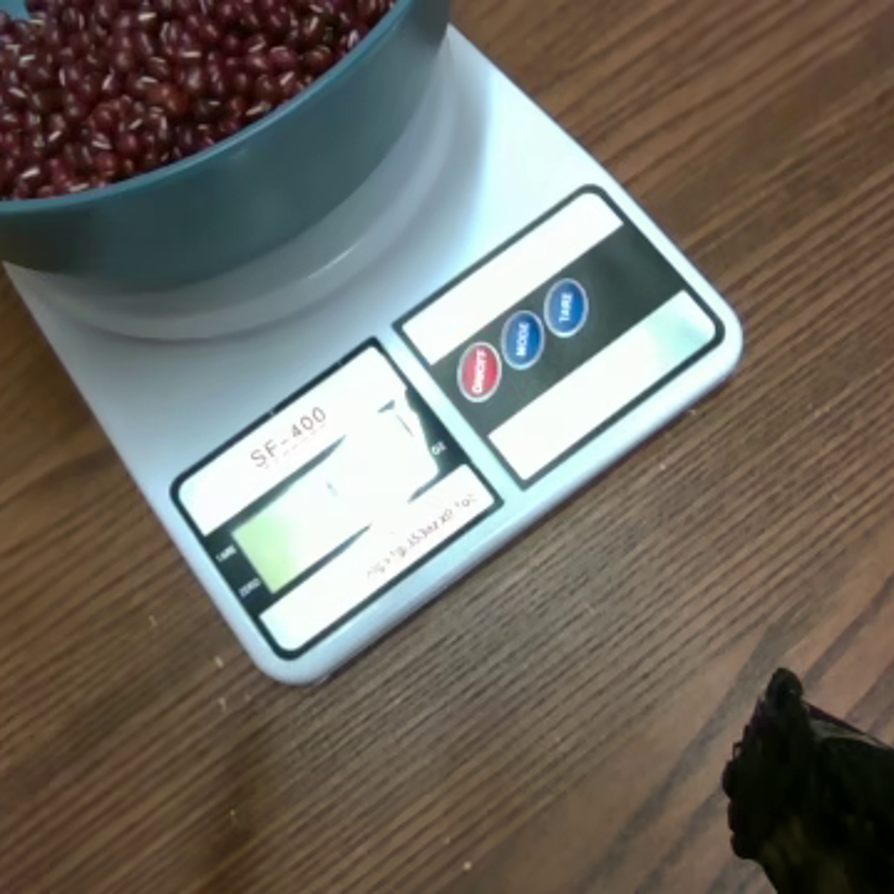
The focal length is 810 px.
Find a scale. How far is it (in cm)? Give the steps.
Location: (358, 398)
Opposite edges: (141, 491), (607, 174)
Span in the image = sqrt((607 - 141)^2 + (491 - 174)^2) = 564 px
Physical span: about 15.2 cm
Depth = focal length * physical span / span in the image = 810 * 15.2 / 564 = 21.8 cm
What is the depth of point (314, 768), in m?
0.203
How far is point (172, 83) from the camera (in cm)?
20.3
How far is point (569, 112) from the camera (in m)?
0.251
